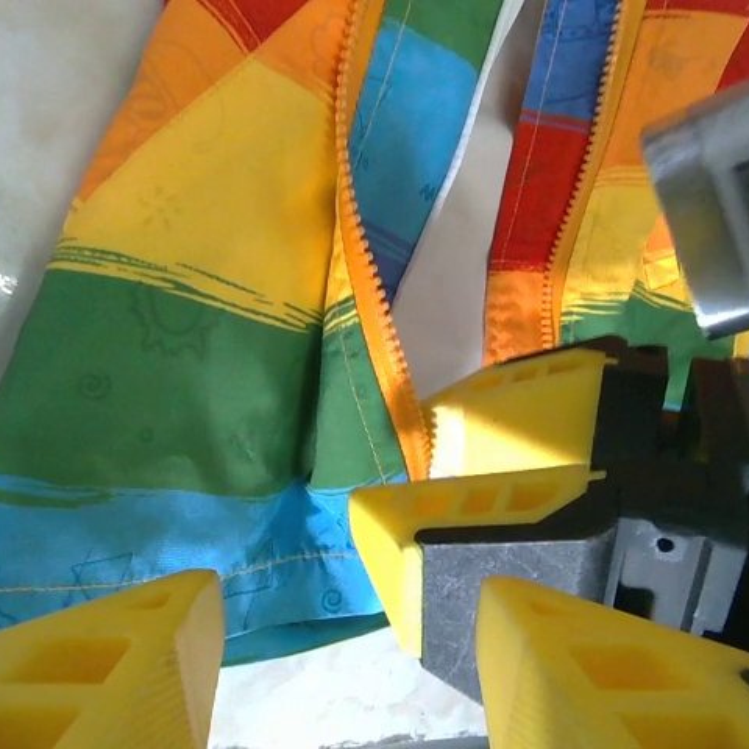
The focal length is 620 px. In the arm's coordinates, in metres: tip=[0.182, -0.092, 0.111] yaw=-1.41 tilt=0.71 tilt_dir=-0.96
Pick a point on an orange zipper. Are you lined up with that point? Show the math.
Orange zipper: pixel (364, 298)
Going straight down, the gripper lands at: (163, 475)
Error right in the image ≈ 0.052 m
Error up in the image ≈ 0.043 m
Image right, in the arm's axes = (cos(yaw), sin(yaw)) = (cos(-1.41), sin(-1.41)) = (0.160, -0.987)
Image up, in the arm's axes = (-sin(yaw), cos(yaw)) = (0.987, 0.160)
Move = error right · image right + error up · image up = 0.052 · (0.160, -0.987) + 0.043 · (0.987, 0.160) = (0.051, -0.044) m
New position = tip + move = (0.182, -0.092) + (0.051, -0.044) = (0.233, -0.136) m
Distance to move = √(0.051² + (-0.044)²) = 0.067 m
Lined up (within 0.02 m)? 0.067 ≥ 0.02, so no
